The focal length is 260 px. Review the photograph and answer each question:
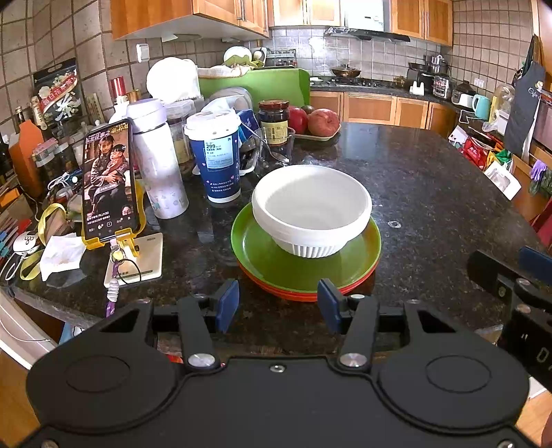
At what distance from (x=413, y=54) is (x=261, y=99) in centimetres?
282.6

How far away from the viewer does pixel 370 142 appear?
0.62m

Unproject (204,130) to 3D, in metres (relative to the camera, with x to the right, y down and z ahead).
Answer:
(-0.104, -0.134, 0.336)

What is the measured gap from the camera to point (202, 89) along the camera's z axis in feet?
2.31

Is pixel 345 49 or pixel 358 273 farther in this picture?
pixel 345 49

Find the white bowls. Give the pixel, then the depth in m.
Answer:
[312,210], 0.316 m

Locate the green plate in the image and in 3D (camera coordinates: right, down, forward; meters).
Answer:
[273, 258], at (-0.006, 0.040, 0.305)

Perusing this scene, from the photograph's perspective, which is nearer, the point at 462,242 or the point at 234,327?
the point at 234,327

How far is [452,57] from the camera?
1955 millimetres

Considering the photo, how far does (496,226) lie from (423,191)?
0.16 meters

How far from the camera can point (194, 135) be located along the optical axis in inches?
13.45

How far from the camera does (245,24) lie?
1.14 metres

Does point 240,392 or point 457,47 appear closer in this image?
point 240,392

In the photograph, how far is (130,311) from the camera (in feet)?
0.27

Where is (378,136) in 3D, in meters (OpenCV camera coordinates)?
(0.281, -0.247, 0.654)

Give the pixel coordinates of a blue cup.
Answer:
(217, 155)

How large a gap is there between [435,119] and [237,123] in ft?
9.18

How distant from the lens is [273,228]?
9.48 inches

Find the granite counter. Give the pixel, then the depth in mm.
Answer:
(431,179), 467 mm

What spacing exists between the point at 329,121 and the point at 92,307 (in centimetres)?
61.2

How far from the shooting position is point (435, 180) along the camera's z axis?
0.46 meters
